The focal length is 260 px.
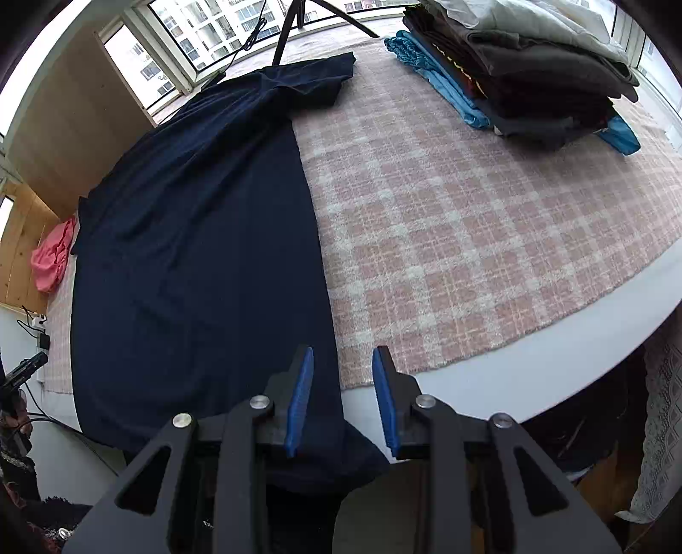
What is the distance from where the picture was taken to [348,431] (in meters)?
0.17

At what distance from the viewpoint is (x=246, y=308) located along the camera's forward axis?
22.1 cm

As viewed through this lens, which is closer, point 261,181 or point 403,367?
point 403,367

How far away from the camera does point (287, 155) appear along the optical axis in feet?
0.87

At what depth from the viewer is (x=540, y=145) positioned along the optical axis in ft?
0.65

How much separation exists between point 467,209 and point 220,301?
0.778ft

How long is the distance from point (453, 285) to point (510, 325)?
5.5cm

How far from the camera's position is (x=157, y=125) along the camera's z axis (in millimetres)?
432

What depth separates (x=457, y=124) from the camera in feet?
0.75

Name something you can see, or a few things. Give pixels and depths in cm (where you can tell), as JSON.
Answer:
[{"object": "checked blanket", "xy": [469, 238], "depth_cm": 19.3}, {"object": "pink garment", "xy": [51, 260]}]

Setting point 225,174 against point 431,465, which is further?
point 225,174

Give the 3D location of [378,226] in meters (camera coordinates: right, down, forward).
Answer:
(0.031, -0.047, 0.214)

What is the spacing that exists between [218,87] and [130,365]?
521mm

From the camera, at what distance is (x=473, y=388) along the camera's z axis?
161 millimetres

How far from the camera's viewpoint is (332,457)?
0.525 ft

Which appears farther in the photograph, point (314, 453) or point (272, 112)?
point (272, 112)

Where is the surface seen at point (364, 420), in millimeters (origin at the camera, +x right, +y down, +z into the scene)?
(17, 99, 171)

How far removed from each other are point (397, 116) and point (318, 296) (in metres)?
0.22
